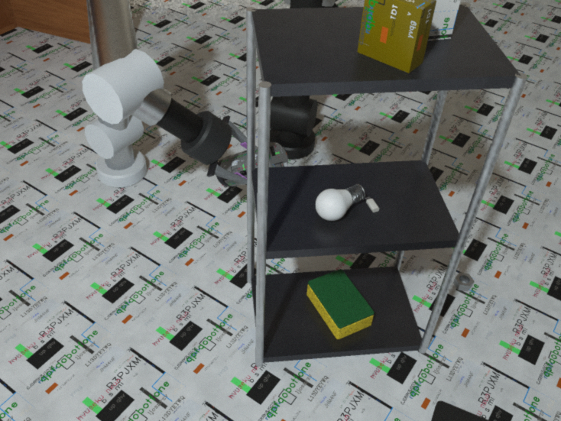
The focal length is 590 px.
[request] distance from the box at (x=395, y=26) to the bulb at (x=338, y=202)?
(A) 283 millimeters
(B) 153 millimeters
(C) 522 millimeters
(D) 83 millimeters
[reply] (A) 283 millimeters
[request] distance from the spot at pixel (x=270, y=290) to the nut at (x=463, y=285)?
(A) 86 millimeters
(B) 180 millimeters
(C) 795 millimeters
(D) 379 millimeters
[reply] (D) 379 millimeters
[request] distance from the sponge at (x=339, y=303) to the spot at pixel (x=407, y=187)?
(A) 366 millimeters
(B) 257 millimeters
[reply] (B) 257 millimeters
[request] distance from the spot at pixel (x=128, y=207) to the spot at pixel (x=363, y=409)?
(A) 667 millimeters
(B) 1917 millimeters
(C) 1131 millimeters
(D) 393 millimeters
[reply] (A) 667 millimeters
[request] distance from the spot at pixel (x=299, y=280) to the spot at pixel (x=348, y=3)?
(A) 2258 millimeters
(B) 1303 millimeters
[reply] (B) 1303 millimeters
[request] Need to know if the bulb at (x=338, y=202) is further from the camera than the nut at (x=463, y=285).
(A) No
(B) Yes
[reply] (A) No
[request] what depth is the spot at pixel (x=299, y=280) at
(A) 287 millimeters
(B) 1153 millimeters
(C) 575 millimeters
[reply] (B) 1153 millimeters
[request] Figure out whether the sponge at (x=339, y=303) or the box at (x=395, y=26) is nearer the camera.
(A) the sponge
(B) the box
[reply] (B) the box
